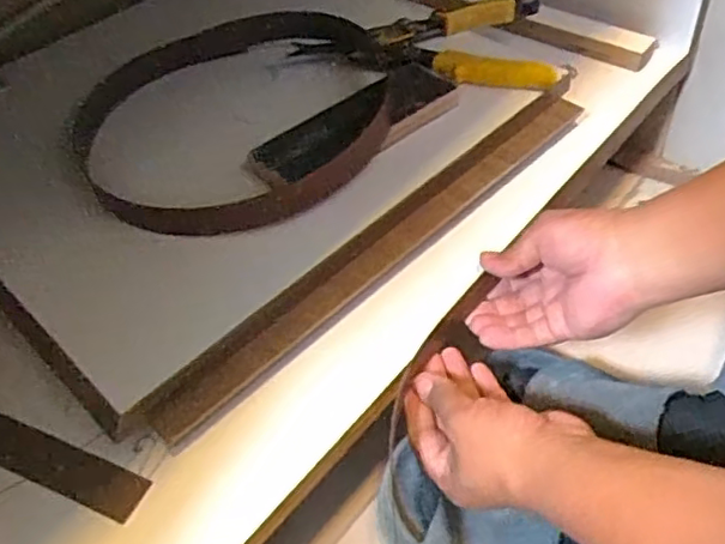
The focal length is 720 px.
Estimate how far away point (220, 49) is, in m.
0.571
